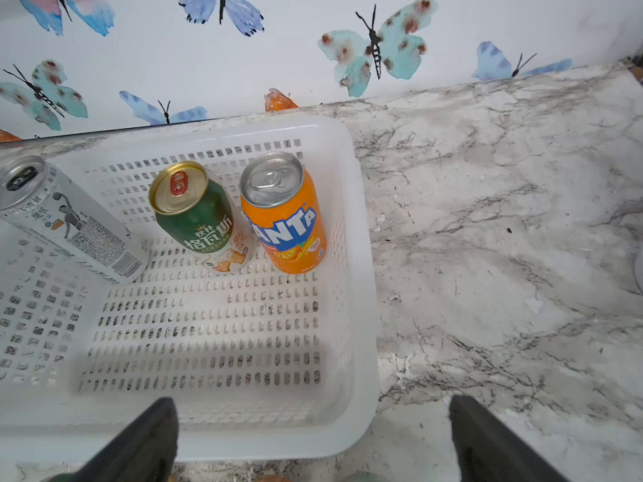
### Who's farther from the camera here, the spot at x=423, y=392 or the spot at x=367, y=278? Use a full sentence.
For the spot at x=423, y=392 versus the spot at x=367, y=278, the deeper object is the spot at x=423, y=392.

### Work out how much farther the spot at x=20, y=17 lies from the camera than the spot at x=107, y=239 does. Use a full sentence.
Relative to the spot at x=107, y=239, the spot at x=20, y=17 is further back by 9.8cm.

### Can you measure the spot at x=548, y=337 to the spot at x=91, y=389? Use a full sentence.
The 3D distance between the spot at x=548, y=337 and the spot at x=91, y=389 comes to 43.2cm.

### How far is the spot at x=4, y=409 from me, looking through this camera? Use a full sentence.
The range from the camera to the spot at x=4, y=409 is 23.1cm.

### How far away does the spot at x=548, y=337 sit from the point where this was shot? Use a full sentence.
From where the picture was taken, the spot at x=548, y=337 is about 27.5cm away.

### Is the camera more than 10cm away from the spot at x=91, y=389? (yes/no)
yes

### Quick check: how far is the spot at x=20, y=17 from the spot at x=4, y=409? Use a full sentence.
The distance separating the spot at x=20, y=17 and the spot at x=4, y=409 is roughly 46.5cm.

